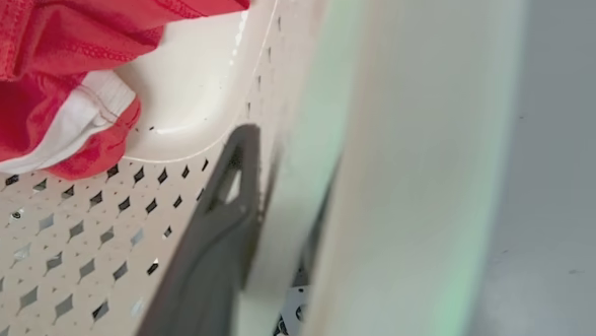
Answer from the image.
Q1. Checking: how far is the surface at column 135, row 6 from my camera right now? In m, please.
A1. Roughly 0.176 meters

Q2. Depth estimate for the surface at column 27, row 3, please. In m, please.
A2. Roughly 0.155 meters

Q3. Camera distance of the surface at column 39, row 70? In m, please.
A3. Roughly 0.178 meters

Q4. How far away from the viewer does the surface at column 94, row 152 sit? In m, please.
A4. Roughly 0.216 meters

